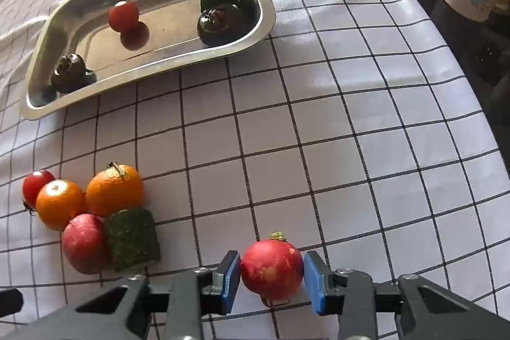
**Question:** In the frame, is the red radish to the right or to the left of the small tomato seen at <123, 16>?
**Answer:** Right.

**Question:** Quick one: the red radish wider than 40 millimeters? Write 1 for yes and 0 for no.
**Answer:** 0

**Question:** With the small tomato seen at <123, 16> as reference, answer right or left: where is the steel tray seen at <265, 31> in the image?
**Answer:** Right.

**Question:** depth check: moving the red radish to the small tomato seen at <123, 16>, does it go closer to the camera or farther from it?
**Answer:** Farther.

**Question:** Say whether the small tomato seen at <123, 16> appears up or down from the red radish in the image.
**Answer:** Up.

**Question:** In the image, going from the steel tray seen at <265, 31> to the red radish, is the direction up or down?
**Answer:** Down.

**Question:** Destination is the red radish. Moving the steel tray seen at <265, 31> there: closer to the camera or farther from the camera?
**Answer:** Closer.

